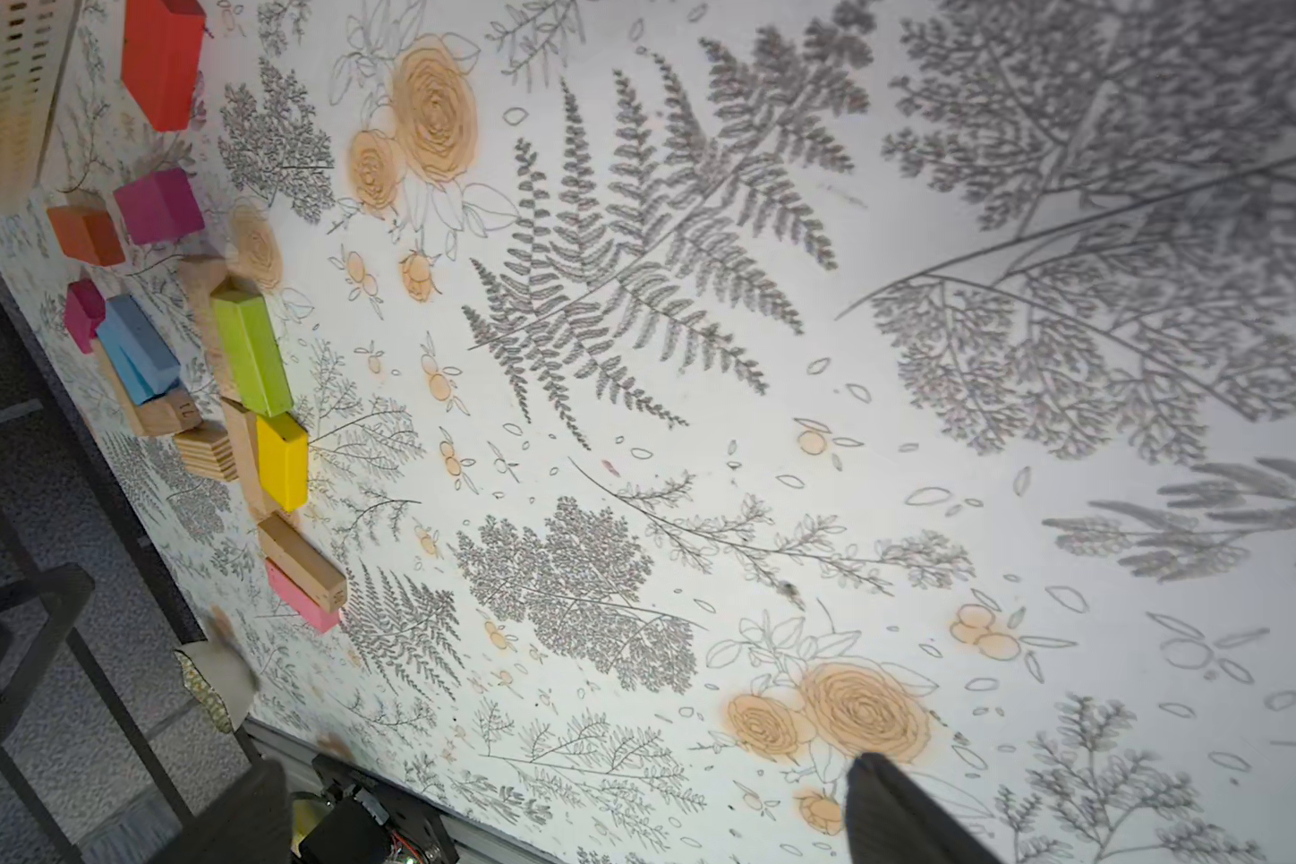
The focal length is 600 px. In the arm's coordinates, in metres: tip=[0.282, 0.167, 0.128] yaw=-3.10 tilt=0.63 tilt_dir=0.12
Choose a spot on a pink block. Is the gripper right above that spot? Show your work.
Pink block: at (157, 203)
Spot straight below the gripper: (801, 462)
Offset right in the picture ≈ -0.332 m
Offset up in the picture ≈ 0.042 m
Picture right, in the arm's axes = (cos(yaw), sin(yaw)) = (cos(-3.10), sin(-3.10)) = (-0.999, -0.042)
Picture up, in the arm's axes = (-sin(yaw), cos(yaw)) = (0.042, -0.999)
Move = offset right · picture right + offset up · picture up = -0.332 · (-0.999, -0.042) + 0.042 · (0.042, -0.999) = (0.333, -0.028) m
Target = tip + move = (0.282, 0.167) + (0.333, -0.028) = (0.615, 0.139) m
Length of the move = √(0.333² + (-0.028)²) = 0.334 m
Lined up (within 0.02 m)? 0.334 ≥ 0.02, so no
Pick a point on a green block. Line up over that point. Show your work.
Green block: at (241, 312)
Spot straight below the gripper: (801, 462)
Offset right in the picture ≈ -0.278 m
Offset up in the picture ≈ -0.003 m
Picture right, in the arm's axes = (cos(yaw), sin(yaw)) = (cos(-3.10), sin(-3.10)) = (-0.999, -0.042)
Picture up, in the arm's axes = (-sin(yaw), cos(yaw)) = (0.042, -0.999)
Move = offset right · picture right + offset up · picture up = -0.278 · (-0.999, -0.042) + (-0.003) · (0.042, -0.999) = (0.278, 0.015) m
Target = tip + move = (0.282, 0.167) + (0.278, 0.015) = (0.560, 0.182) m
Length of the move = √(0.278² + 0.015²) = 0.278 m
Lined up to begin with (within 0.02 m)? 0.278 ≥ 0.02, so no
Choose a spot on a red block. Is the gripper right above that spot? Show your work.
Red block: at (163, 12)
Spot straight below the gripper: (801, 462)
Offset right in the picture ≈ -0.273 m
Offset up in the picture ≈ 0.115 m
Picture right, in the arm's axes = (cos(yaw), sin(yaw)) = (cos(-3.10), sin(-3.10)) = (-0.999, -0.042)
Picture up, in the arm's axes = (-sin(yaw), cos(yaw)) = (0.042, -0.999)
Move = offset right · picture right + offset up · picture up = -0.273 · (-0.999, -0.042) + 0.115 · (0.042, -0.999) = (0.278, -0.103) m
Target = tip + move = (0.282, 0.167) + (0.278, -0.103) = (0.560, 0.064) m
Length of the move = √(0.278² + (-0.103)²) = 0.296 m
Lined up (within 0.02 m)? 0.296 ≥ 0.02, so no
